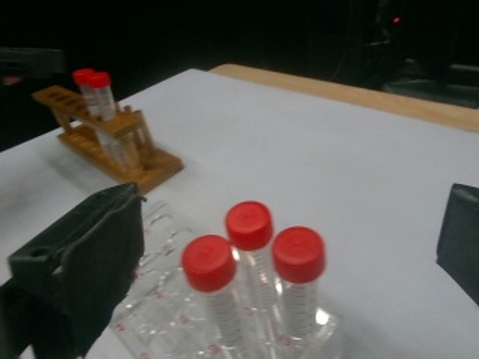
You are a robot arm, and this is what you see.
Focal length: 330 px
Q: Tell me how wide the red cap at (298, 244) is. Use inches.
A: 0.7 inches
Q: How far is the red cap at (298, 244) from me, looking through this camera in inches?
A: 4.9 inches
